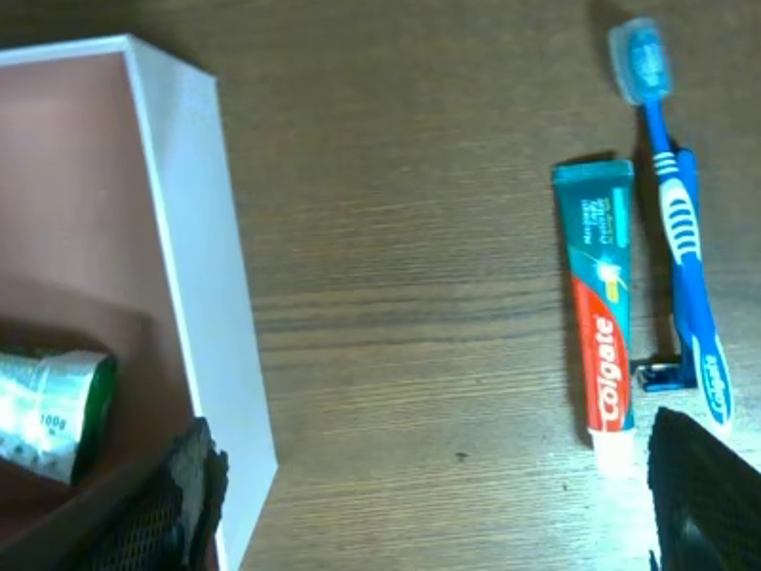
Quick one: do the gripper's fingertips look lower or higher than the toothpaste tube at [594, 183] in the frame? Lower.
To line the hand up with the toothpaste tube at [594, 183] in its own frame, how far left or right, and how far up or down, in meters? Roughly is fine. 0.08 m right, then 0.03 m down.
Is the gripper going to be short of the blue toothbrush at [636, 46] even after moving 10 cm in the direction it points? Yes.
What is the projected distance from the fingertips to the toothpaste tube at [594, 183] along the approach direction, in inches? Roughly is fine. Roughly 8 in.
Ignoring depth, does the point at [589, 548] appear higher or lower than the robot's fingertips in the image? Lower.
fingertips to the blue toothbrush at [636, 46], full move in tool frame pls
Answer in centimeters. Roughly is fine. 10 cm right, then 3 cm up, then 20 cm forward.
